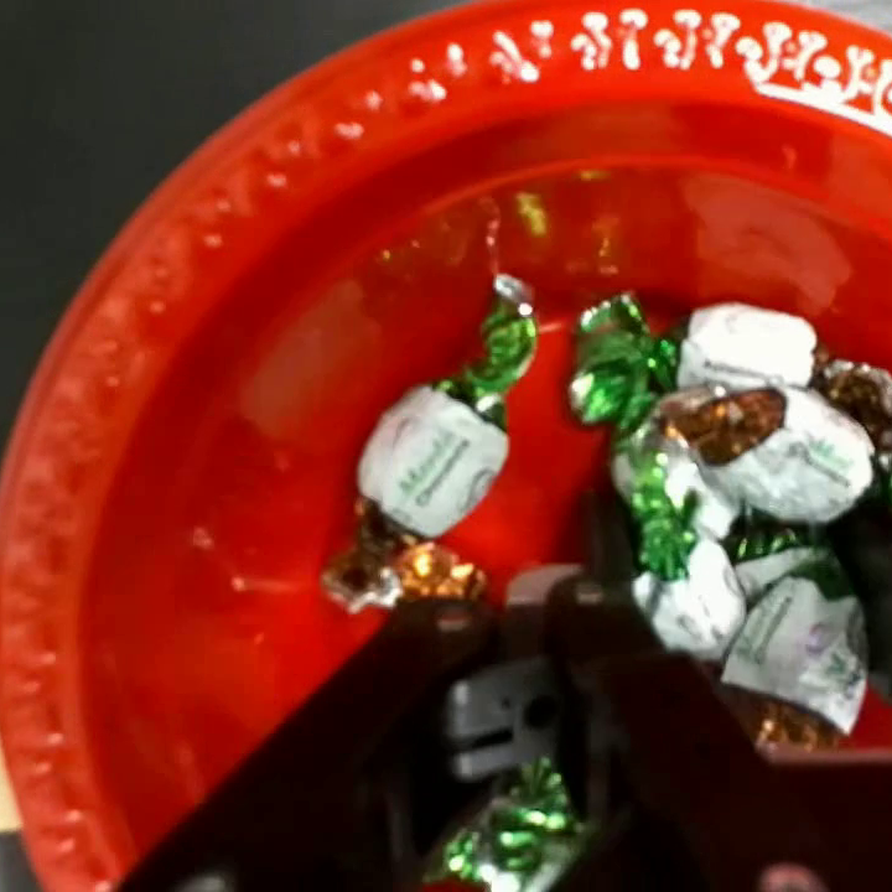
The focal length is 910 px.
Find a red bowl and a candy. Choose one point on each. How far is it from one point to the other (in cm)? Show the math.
Red bowl: pixel (592, 146), depth ~ 12.1 cm
Candy: pixel (795, 658), depth ~ 14.5 cm
Gap across the image ~ 8.1 cm
Depth gap = 14.5 - 12.1 = 2.4 cm
Total distance = sqrt(gap across the image**2 + depth gap**2) = sqrt(8.1**2 + 2.4**2) = 8.4 cm
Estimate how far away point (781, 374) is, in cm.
14.6
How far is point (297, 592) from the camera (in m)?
0.153
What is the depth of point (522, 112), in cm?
11.3
